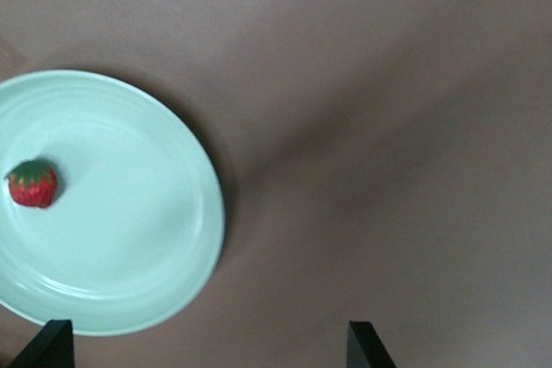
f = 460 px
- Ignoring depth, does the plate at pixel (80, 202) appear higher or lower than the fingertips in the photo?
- Higher
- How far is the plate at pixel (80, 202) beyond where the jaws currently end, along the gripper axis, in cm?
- 17.1 centimetres
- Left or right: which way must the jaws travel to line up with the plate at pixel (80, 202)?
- Left
